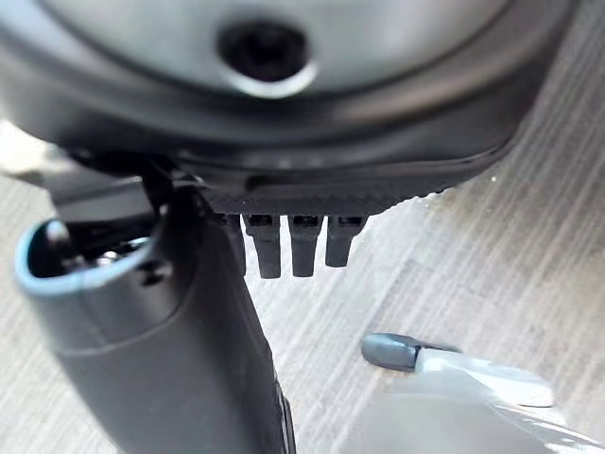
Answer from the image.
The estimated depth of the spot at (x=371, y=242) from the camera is sixty-one centimetres.
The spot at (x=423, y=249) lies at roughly fifty-eight centimetres from the camera.
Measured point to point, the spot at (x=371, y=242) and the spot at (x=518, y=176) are thirty centimetres apart.
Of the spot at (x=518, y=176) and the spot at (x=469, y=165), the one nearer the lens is the spot at (x=469, y=165).
